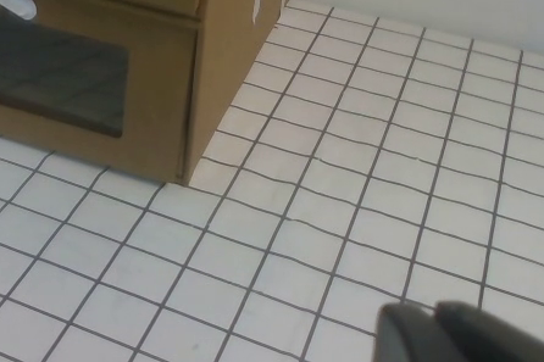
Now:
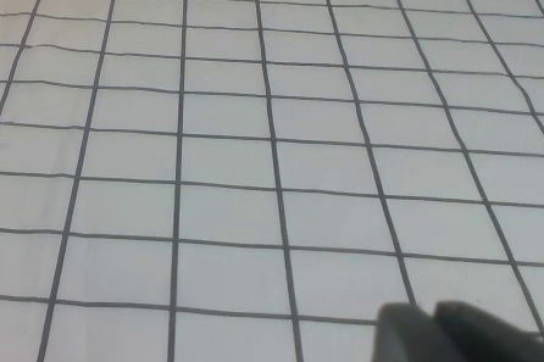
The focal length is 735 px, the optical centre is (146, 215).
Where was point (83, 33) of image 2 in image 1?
[334, 214]
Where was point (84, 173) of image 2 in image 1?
[308, 358]
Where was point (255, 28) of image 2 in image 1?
[485, 245]
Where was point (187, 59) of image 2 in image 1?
[415, 263]
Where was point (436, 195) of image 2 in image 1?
out of view
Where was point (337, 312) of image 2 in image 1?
out of view
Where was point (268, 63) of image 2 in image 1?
[486, 287]
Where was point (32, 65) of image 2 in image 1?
[287, 239]
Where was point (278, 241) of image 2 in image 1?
out of view
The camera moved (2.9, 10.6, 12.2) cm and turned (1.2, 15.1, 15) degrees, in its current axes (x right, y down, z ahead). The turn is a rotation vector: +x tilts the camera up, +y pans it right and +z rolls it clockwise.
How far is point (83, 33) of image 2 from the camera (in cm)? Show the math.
Match in image 1: (334, 214)
Lens distortion: small
Without the rotation = (334, 214) rotated by (-1.2, -15.1, -15) degrees = (134, 207)
Disparity in y = 207 − 33 = 174 px
Pixels from centre = 207 − 215 = -8 px
Depth = (focal length × move down − pixels from centre × move ahead) / disparity = (735 × 10.6 − (-8) × 12.2) / 174 = (7791 − (-97.6)) / 174 = 7888.6 / 174 = 45.3 cm
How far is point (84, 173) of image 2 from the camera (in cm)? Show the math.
Match in image 1: (308, 358)
Lens distortion: small
Without the rotation = (308, 358) rotated by (-1.2, -15.1, -15) degrees = (147, 349)
Disparity in y = 349 − 173 = 176 px
Pixels from centre = 349 − 215 = 134 px
Depth = (focal length × move down − pixels from centre × move ahead) / disparity = (735 × 10.6 − 134 × 12.2) / 176 = (7791 − 1634.8) / 176 = 6156.2 / 176 = 35.0 cm
